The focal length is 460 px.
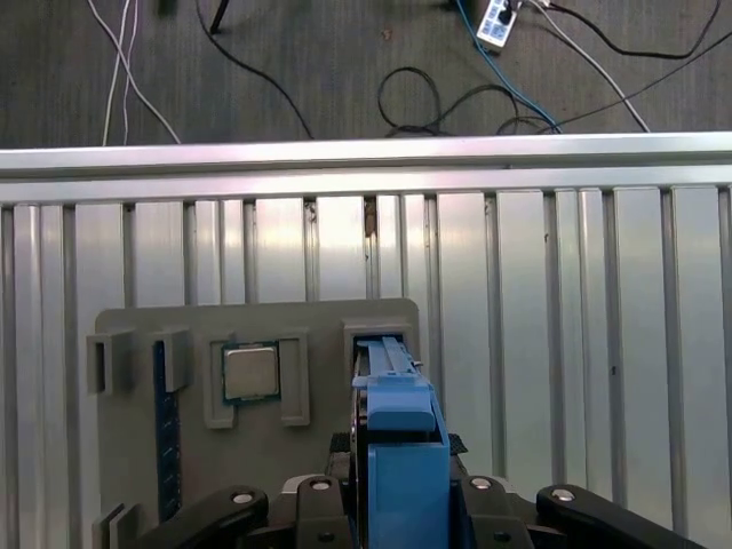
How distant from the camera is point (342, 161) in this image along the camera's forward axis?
30.2 centimetres

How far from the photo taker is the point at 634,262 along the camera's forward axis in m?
0.303

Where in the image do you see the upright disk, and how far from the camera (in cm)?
(400, 459), 11.8 cm

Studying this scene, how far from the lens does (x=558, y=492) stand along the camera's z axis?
11.2 centimetres

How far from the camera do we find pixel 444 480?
11.8cm

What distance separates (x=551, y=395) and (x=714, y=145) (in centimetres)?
20.0

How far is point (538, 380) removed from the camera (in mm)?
301

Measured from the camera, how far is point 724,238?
0.306 metres

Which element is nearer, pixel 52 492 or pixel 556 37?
pixel 52 492

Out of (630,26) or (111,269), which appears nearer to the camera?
(111,269)

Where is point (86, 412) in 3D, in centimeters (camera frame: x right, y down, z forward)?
(-18.2, 8.7, 29.6)

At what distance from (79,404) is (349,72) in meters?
1.061

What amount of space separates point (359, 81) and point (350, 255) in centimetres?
98.1

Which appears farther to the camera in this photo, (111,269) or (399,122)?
(399,122)

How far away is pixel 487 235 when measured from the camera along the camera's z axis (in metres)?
0.305

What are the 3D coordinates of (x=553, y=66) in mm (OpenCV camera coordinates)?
(491, -551, 1164)

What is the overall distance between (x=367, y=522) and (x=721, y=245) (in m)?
0.319

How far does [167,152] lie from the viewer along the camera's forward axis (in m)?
0.299
